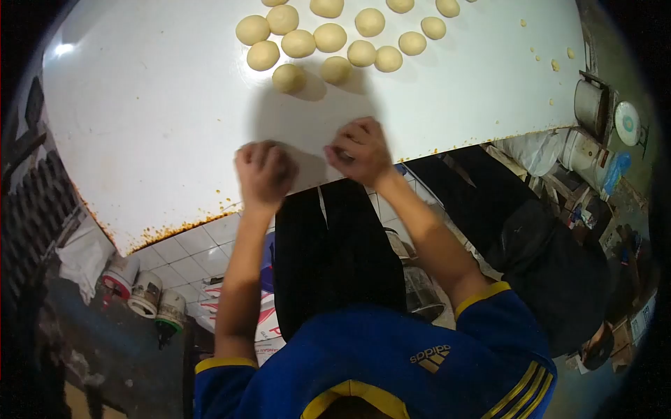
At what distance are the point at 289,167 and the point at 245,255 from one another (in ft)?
0.560

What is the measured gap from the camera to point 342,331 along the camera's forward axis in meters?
0.271

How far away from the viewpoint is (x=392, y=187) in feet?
1.236

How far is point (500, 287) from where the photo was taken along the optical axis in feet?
0.778

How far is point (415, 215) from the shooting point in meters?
0.375

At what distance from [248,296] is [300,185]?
22.3 centimetres

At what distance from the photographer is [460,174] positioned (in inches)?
37.64

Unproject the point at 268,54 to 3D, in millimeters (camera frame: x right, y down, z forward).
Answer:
(-94, -221, 235)

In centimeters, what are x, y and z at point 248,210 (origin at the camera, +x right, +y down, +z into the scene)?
(-14.9, -0.4, 35.4)

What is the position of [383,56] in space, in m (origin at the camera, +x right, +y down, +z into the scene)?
(0.077, -0.245, 0.271)

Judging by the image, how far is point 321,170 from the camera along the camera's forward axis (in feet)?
1.321

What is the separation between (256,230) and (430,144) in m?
0.392

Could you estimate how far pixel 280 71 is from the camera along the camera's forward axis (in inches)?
10.22

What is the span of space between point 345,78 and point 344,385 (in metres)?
0.387

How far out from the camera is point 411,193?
38.2 centimetres

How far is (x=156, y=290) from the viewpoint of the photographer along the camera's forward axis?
1.331 metres
